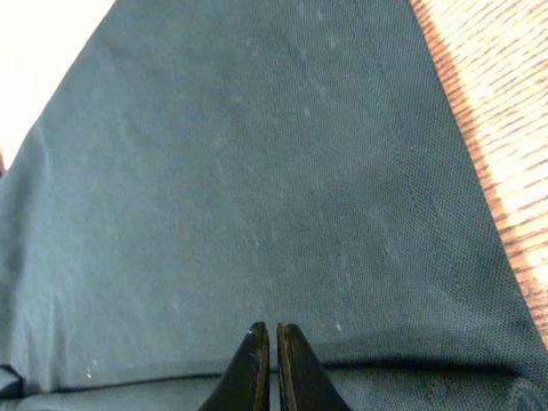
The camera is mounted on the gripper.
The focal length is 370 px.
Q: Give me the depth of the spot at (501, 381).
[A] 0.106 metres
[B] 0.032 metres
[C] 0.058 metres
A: A
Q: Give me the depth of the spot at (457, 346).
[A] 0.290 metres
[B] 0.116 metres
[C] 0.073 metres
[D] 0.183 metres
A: B
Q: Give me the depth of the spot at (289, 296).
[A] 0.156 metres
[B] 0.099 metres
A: A
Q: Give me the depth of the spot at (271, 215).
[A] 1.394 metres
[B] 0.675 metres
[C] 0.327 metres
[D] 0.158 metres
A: D
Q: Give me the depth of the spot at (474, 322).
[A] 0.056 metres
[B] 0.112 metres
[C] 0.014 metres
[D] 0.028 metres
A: B
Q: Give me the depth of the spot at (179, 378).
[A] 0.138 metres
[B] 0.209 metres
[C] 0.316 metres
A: B
